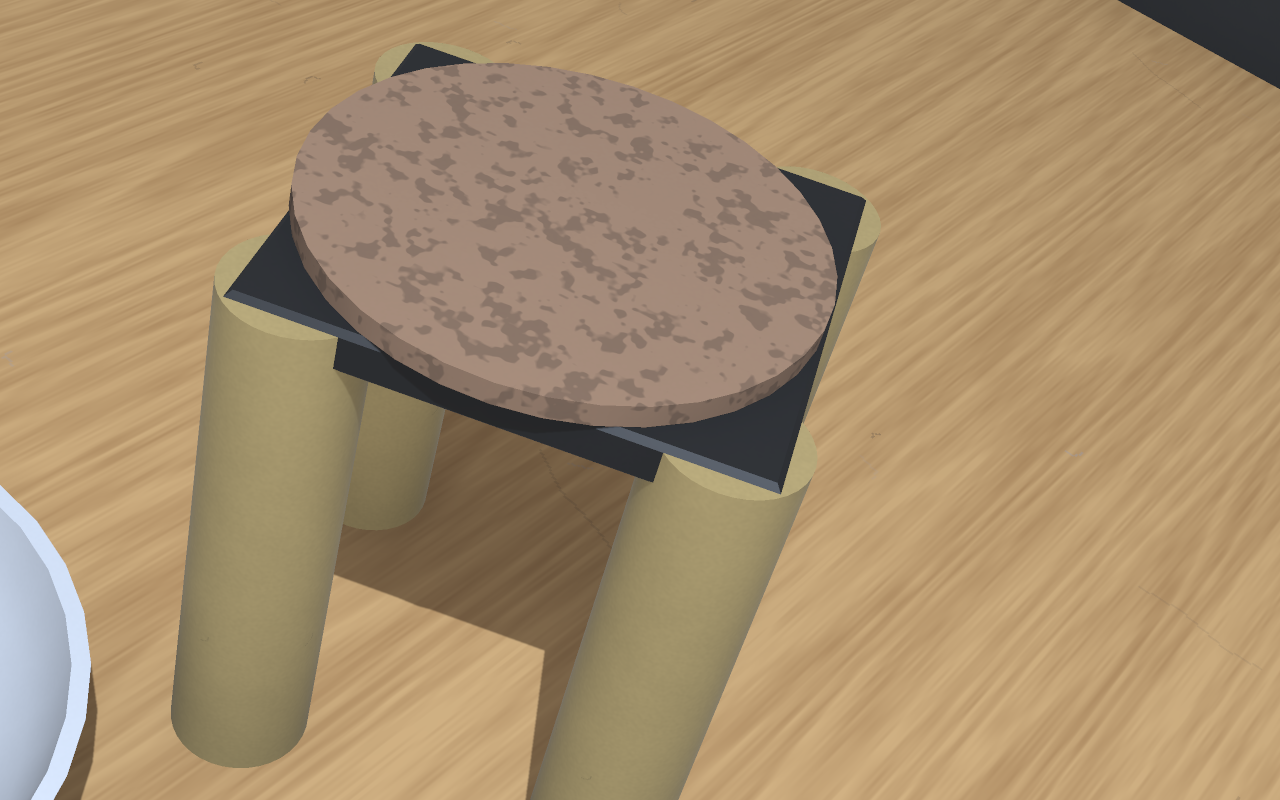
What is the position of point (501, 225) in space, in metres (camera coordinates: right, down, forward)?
(-0.021, -0.027, 0.276)

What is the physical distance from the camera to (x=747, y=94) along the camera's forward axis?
532 millimetres

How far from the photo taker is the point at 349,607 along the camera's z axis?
35.2cm

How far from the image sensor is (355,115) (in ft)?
0.948

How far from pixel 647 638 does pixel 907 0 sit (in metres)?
0.382

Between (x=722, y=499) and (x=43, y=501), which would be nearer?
(x=722, y=499)

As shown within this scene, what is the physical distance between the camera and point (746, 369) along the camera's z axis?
0.866 ft

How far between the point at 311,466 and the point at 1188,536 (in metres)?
0.239

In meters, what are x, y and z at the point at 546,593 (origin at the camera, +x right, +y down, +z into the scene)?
(-0.019, 0.039, 0.367)

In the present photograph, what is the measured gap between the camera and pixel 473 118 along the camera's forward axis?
296 mm

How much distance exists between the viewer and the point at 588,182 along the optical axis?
0.952 ft

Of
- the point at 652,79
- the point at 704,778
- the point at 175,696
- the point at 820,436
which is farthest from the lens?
the point at 652,79

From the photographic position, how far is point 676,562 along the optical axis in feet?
0.855

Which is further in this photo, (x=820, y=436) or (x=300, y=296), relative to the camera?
(x=820, y=436)

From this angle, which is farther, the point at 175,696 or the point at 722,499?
the point at 175,696

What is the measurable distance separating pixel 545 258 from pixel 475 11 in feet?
0.908

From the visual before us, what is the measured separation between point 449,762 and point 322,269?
4.41 inches

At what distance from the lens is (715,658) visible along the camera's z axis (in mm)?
275

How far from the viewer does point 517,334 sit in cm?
25.8

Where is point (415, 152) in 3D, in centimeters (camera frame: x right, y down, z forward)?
(-3.6, -3.9, 28.5)

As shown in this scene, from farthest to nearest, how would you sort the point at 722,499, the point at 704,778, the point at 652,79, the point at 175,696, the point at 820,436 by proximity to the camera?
the point at 652,79
the point at 820,436
the point at 704,778
the point at 175,696
the point at 722,499

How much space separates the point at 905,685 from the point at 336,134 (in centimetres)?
16.8

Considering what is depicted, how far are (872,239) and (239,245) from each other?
0.107 metres
